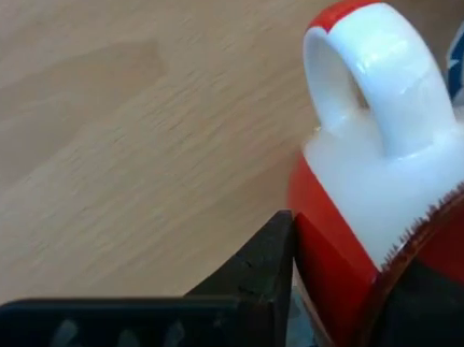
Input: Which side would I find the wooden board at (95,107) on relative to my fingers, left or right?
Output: Left.
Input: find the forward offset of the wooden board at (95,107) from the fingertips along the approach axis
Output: 3.3 centimeters.
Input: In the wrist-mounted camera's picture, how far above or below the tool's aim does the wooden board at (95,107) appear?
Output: Up 3.1 centimeters.
